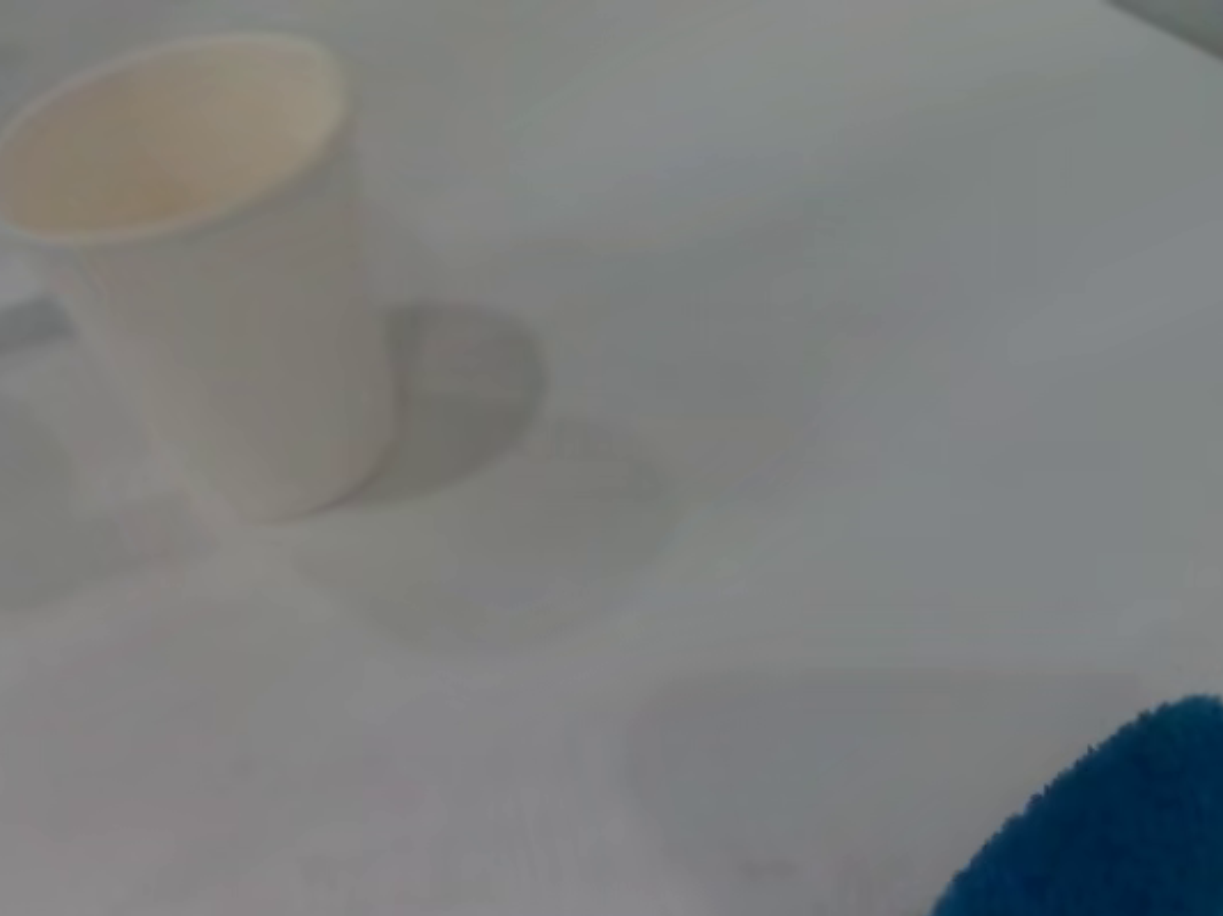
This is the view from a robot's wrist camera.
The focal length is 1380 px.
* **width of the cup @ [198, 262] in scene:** 6.0 cm.
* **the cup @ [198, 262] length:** 9.3 cm.
